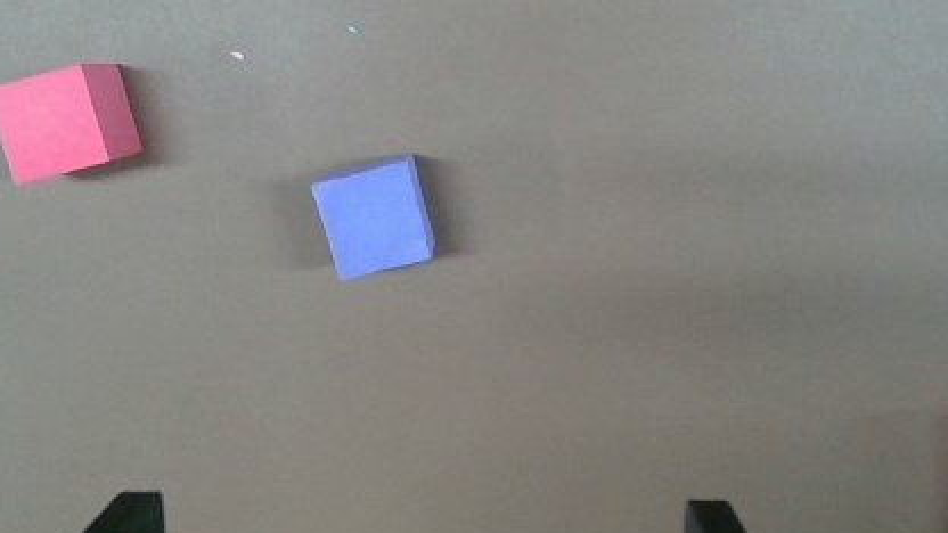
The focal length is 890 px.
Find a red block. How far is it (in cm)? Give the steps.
Position in the image: (64, 124)
Opposite edges: (1, 138), (131, 103)
Size in pixels = sqrt((131 - 1)^2 + (138 - 103)^2) = 135 px
True size: about 7.9 cm
Depth = focal length * true size / size in pixels = 890 * 7.9 / 135 = 52.1 cm
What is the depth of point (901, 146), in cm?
60.1
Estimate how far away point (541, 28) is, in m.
0.582
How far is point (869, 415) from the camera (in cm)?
63.1
